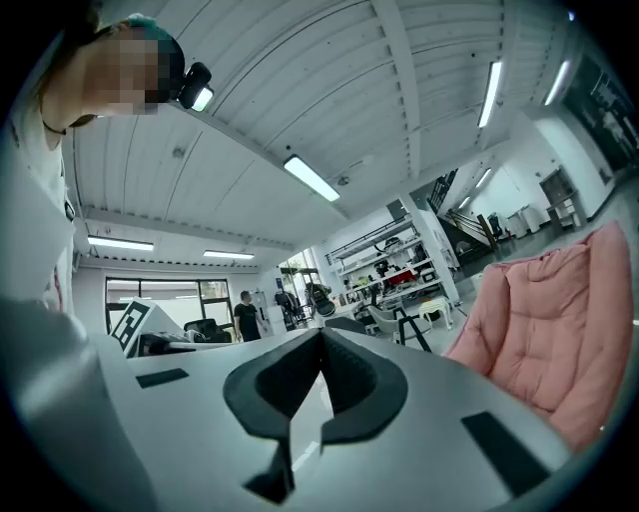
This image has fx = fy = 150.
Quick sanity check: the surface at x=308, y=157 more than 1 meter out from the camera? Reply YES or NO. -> YES.
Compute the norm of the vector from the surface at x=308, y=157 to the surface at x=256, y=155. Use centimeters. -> 78.8 centimeters.
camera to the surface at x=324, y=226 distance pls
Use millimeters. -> 4072 millimeters.
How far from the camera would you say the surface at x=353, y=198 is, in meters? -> 3.328 meters.
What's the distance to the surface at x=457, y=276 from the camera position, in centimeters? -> 346.7 centimeters.
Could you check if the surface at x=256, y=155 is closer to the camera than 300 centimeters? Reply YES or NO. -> YES.
